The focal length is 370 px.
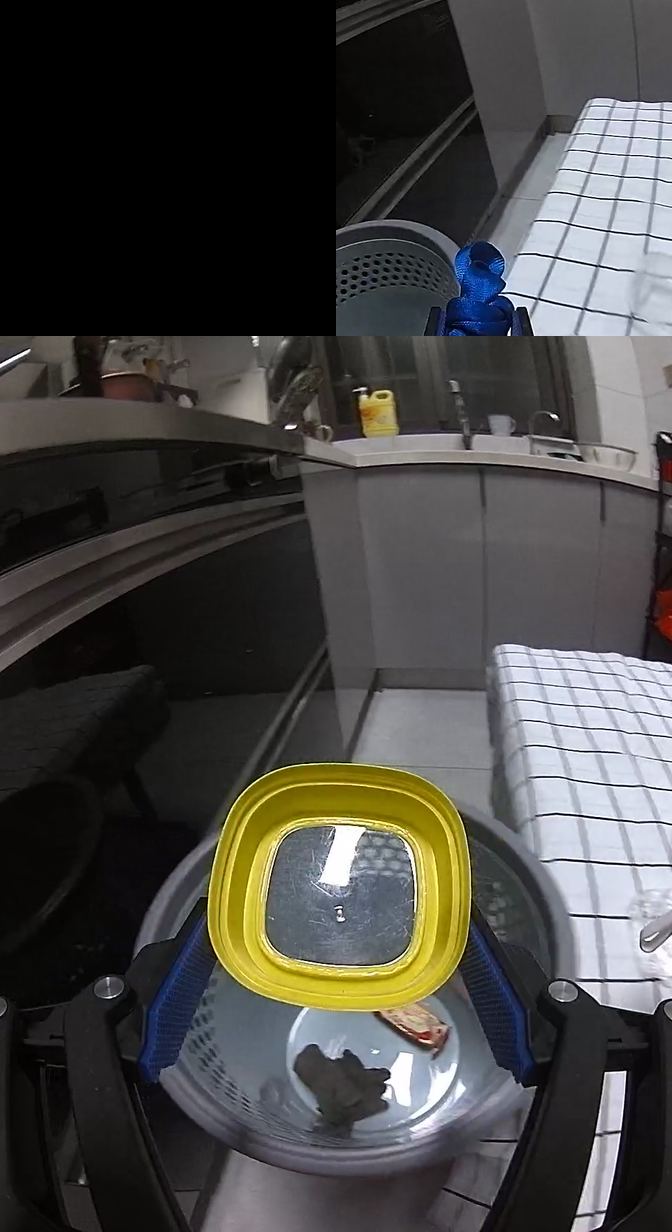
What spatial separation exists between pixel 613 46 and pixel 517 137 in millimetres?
458

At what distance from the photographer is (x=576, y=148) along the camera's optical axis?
1.581 ft

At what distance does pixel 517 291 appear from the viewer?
11.73 inches

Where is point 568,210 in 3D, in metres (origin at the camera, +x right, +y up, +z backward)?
(0.067, -0.042, -0.378)

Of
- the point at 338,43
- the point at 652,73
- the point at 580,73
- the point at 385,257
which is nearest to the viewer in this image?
the point at 385,257

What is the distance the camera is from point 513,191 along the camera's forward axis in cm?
115.9

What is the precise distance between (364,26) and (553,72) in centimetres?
86.3

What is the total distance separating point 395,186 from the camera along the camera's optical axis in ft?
2.094

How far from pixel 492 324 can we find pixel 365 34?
562mm

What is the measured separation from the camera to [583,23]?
116.2 cm

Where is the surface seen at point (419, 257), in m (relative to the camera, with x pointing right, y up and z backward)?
(-0.090, -0.093, -0.378)

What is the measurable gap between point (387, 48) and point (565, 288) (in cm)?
50.5

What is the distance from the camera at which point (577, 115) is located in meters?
1.368

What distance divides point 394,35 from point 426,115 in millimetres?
175

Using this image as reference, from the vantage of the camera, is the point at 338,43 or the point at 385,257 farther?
the point at 338,43

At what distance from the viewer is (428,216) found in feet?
2.415

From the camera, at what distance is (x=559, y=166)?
452mm

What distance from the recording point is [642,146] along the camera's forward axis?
45.9 cm

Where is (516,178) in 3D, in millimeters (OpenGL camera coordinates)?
(40, -34, -1175)

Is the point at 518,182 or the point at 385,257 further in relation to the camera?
the point at 518,182

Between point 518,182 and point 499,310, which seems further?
point 518,182

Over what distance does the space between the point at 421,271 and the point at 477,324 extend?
0.302 metres

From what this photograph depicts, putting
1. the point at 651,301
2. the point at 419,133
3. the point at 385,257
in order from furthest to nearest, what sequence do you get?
the point at 419,133 > the point at 385,257 > the point at 651,301
